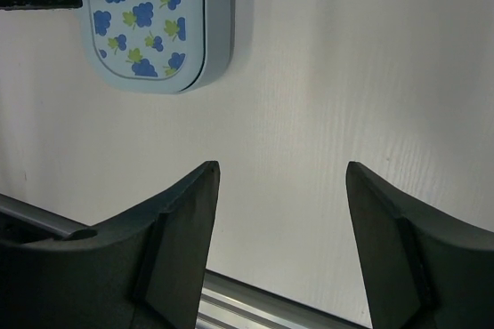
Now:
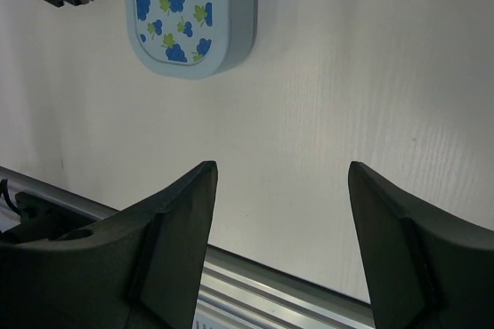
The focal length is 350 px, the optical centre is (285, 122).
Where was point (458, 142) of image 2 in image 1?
[430, 161]
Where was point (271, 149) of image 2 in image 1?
[245, 165]
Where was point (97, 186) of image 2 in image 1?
[62, 199]
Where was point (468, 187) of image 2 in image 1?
[439, 204]
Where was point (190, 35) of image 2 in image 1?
[160, 49]
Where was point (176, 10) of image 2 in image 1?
[143, 24]
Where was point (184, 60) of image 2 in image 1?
[154, 74]
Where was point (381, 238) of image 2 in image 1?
on the gripper
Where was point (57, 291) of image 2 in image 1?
on the gripper
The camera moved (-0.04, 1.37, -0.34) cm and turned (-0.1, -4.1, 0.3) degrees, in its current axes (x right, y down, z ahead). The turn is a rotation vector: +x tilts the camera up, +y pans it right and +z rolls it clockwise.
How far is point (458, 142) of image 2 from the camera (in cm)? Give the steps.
Match in image 1: (430, 161)
Lens distortion: small
Corrected for the turn = (430, 161) rotated by (0.1, 4.1, -0.3) degrees = (460, 161)
Disparity in y = 161 - 142 = 19 px
Pixels from centre = 161 - 122 = 39 px
Depth = (focal length × move down - pixels from centre × move ahead) / disparity = (350 × 1.37 - 39 × (-0.34)) / 19 = (479.5 - (-13.26)) / 19 = 492.76 / 19 = 25.9 cm
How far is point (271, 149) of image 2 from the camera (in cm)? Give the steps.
Match in image 1: (245, 165)
Lens distortion: small
Corrected for the turn = (245, 165) rotated by (0.1, 4.1, -0.3) degrees = (270, 164)
Disparity in y = 164 - 149 = 15 px
Pixels from centre = 164 - 122 = 42 px
Depth = (focal length × move down - pixels from centre × move ahead) / disparity = (350 × 1.37 - 42 × (-0.34)) / 15 = (479.5 - (-14.28)) / 15 = 493.78 / 15 = 32.9 cm
